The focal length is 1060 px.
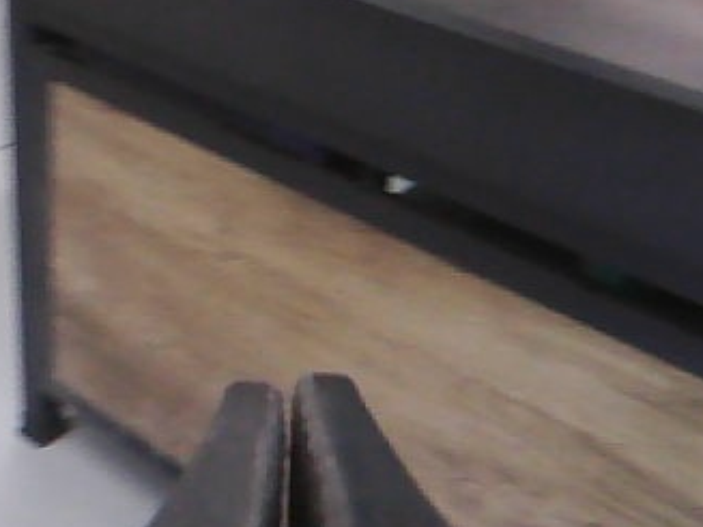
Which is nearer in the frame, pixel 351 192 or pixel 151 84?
pixel 351 192

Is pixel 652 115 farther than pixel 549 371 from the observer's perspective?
No

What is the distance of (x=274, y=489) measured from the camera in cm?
9.3

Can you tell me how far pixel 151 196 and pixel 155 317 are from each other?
145mm

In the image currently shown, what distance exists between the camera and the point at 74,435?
142.3 cm

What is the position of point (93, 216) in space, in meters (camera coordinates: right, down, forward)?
(-0.279, -0.051, 1.135)

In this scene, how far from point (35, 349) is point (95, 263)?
0.685 feet

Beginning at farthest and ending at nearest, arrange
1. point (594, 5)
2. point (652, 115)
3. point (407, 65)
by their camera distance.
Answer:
point (594, 5) → point (407, 65) → point (652, 115)

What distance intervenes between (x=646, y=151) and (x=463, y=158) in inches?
5.11

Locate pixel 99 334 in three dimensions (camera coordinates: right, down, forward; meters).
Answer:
(-0.289, 0.082, 1.215)

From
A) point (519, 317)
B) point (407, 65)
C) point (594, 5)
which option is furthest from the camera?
point (594, 5)

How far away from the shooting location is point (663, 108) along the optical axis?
63.5cm

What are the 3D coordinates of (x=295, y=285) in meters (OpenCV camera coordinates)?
(-0.052, 0.020, 0.985)

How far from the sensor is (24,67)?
110.0 centimetres

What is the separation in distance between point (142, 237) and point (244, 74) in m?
0.320

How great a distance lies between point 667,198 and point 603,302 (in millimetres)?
146

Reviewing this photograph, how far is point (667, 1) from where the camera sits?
3.278 ft

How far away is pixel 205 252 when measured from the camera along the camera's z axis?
3.428 feet

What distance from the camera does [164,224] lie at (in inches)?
41.99

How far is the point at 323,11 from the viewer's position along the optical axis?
0.754m

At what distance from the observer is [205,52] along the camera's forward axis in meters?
0.844

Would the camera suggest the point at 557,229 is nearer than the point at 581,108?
No

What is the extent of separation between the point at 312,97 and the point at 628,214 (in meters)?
0.251
